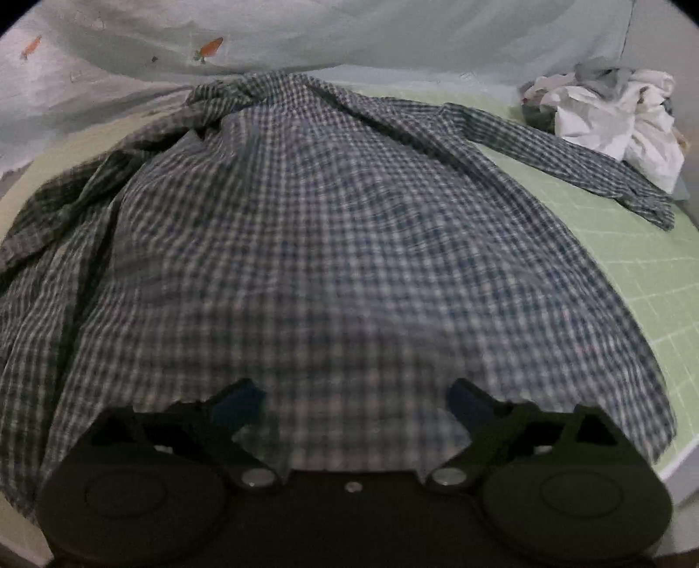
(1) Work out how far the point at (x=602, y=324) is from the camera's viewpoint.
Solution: That's 0.178 m.
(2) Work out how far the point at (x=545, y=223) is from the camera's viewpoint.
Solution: That's 0.240 m.
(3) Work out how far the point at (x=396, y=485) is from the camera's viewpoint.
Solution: That's 0.054 m.
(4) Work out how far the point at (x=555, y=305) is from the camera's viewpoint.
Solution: That's 0.190 m.
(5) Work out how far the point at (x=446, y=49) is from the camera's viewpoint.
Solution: That's 0.481 m.
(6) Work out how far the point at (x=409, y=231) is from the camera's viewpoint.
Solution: That's 0.228 m.
